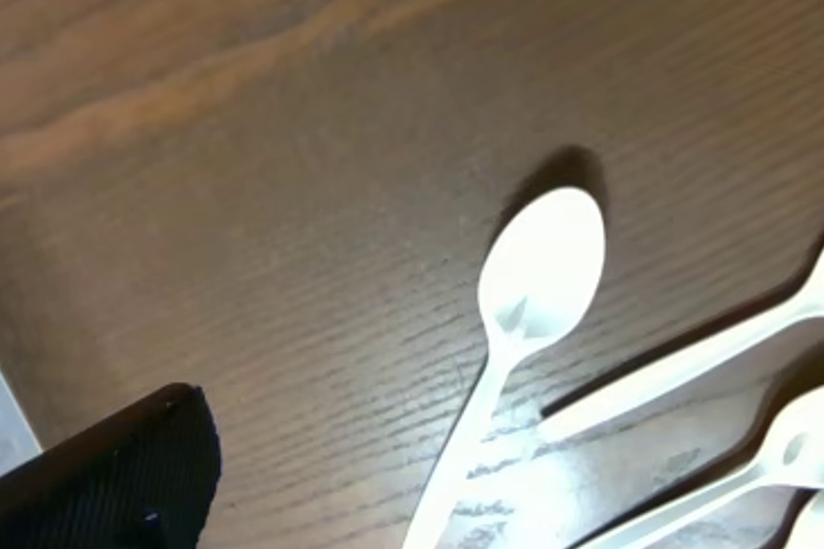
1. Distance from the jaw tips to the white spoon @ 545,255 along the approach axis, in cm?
Still 13.8cm.
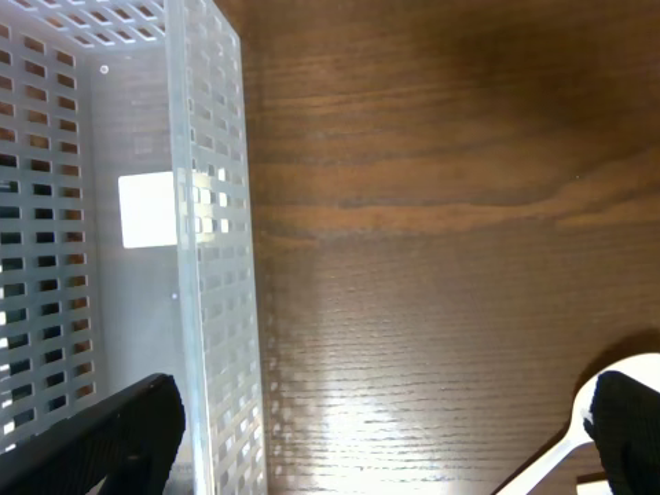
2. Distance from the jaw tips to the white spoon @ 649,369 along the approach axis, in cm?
Still 11.8cm.
